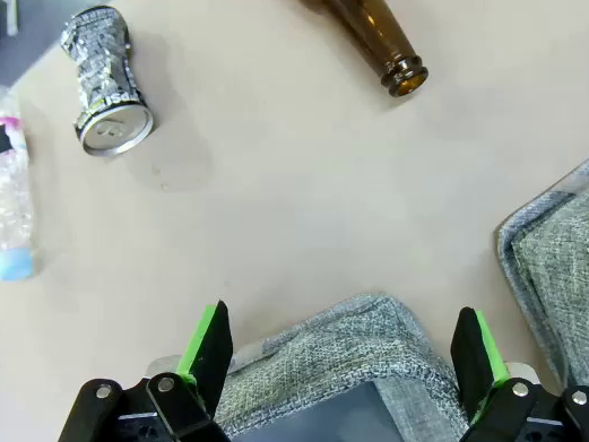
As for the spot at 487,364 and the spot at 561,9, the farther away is the spot at 561,9.
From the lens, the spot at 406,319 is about 21.7 cm away.
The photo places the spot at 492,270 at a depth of 21.9 cm.
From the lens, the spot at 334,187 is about 24.1 cm away.
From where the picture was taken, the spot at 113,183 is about 27.1 cm away.
